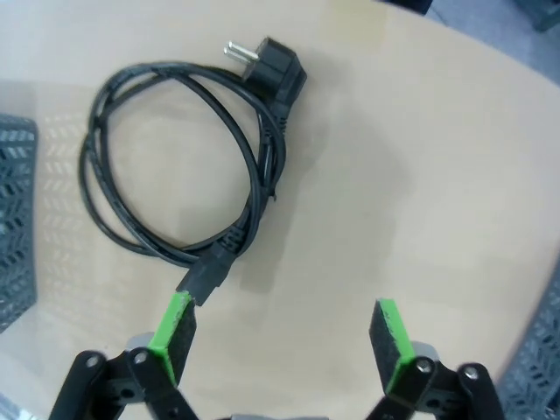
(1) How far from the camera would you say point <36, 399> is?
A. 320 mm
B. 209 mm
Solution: A.
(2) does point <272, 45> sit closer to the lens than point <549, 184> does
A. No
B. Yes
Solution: B.
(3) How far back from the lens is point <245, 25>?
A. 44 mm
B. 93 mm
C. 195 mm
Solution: C.
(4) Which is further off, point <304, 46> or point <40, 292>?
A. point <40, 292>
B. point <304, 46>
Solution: A.
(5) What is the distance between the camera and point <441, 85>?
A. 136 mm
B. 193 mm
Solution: B.
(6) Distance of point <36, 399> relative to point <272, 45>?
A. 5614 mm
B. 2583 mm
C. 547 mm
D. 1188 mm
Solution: C.
